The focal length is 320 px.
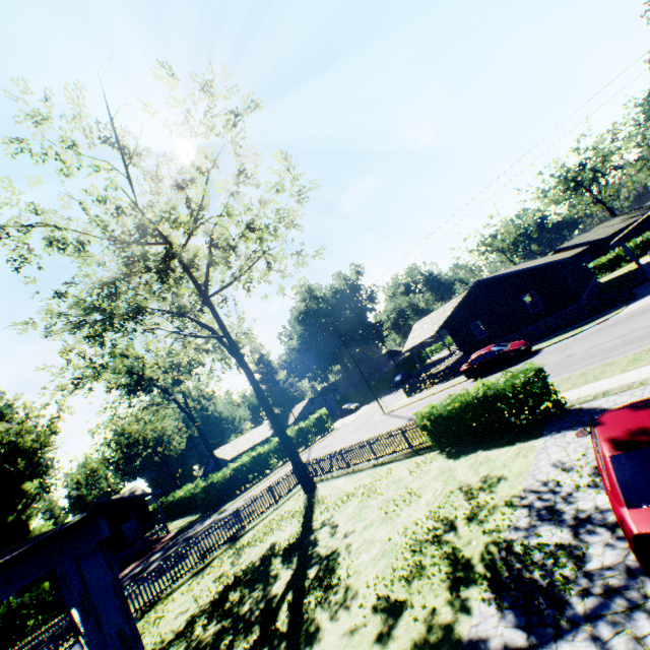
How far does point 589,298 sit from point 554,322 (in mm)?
9217

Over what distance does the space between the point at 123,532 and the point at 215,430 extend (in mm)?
40255

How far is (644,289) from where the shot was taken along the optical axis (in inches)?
874

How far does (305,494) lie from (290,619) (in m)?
11.5

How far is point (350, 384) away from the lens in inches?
2872

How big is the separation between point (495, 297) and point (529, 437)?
830 inches

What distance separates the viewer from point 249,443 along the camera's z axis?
53.5 metres

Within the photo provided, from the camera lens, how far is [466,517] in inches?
324

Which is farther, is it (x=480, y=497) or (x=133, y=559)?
(x=133, y=559)

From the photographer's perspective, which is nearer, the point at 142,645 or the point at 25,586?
the point at 142,645

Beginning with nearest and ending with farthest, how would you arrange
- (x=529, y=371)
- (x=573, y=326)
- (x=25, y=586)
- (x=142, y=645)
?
(x=142, y=645) < (x=529, y=371) < (x=573, y=326) < (x=25, y=586)

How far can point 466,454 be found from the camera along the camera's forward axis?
1202cm

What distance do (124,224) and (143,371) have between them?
33.7 meters

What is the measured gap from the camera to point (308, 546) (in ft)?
38.8

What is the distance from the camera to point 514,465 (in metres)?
9.39

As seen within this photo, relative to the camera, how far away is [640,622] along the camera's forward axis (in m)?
4.08

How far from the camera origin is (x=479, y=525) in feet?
25.0

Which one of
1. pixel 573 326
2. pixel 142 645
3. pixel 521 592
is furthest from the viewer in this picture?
pixel 573 326

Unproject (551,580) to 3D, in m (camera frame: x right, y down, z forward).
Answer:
(3.67, 4.14, 5.26)

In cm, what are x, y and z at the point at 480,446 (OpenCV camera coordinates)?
(576, 449, 1202)

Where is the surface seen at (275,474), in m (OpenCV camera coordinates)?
(-5.14, 15.63, 33.91)

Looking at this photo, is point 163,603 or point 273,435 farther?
point 273,435

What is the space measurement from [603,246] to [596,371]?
155 feet
